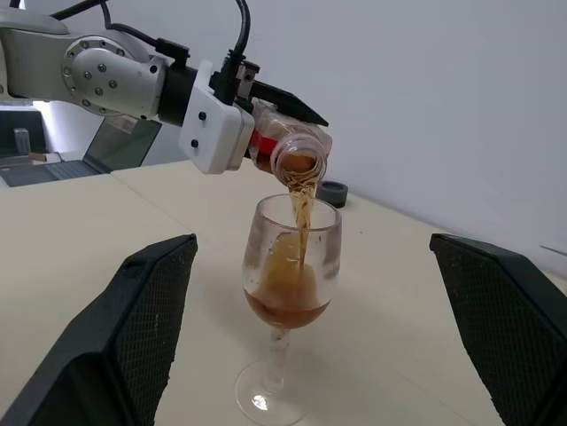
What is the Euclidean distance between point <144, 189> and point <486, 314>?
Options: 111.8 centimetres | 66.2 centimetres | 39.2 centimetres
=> 66.2 centimetres
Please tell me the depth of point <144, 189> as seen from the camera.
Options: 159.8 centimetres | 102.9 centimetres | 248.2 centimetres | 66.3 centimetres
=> 66.3 centimetres
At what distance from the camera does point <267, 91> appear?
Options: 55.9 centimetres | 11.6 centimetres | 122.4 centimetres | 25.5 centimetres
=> 25.5 centimetres
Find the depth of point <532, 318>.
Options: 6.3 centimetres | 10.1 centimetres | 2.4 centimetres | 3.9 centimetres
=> 6.3 centimetres
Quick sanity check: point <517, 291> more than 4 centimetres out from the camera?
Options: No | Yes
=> Yes
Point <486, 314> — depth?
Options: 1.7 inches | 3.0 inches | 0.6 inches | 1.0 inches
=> 3.0 inches
